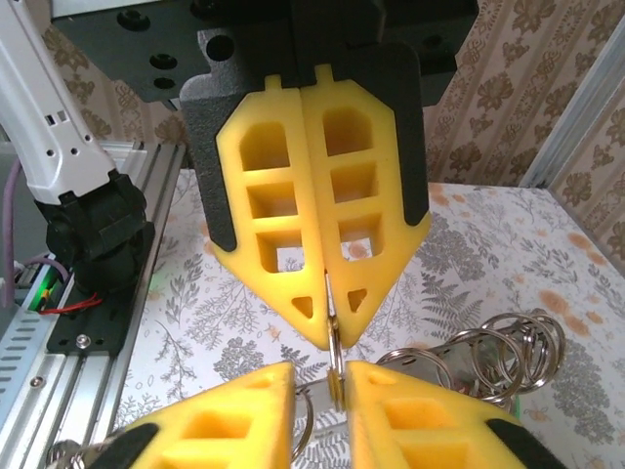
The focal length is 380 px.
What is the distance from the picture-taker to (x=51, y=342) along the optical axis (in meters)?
0.39

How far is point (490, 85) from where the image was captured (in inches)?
26.60

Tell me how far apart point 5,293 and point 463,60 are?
72.9 cm

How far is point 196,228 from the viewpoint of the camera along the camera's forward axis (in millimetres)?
546

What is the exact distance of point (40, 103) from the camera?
0.31 meters

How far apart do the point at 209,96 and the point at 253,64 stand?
0.038 ft

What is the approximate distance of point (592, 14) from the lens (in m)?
0.61

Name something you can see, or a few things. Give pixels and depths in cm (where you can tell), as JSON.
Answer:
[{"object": "keyring", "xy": [335, 360]}, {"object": "flowered table", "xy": [488, 254], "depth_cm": 59.3}, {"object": "metal rail", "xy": [68, 391], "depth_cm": 36.4}]

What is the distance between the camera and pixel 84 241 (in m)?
0.35

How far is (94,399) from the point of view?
1.184 feet

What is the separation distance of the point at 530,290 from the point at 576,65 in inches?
16.67

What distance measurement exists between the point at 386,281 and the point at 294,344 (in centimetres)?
36.3

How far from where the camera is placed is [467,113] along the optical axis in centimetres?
71.0

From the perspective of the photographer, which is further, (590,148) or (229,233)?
(590,148)

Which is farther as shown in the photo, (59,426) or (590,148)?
(590,148)

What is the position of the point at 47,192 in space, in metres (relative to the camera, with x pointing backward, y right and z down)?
(-0.331, -0.235, -0.036)

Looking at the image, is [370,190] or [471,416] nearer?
[471,416]

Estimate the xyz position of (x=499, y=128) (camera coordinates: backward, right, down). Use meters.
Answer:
(-0.740, 0.360, -0.206)
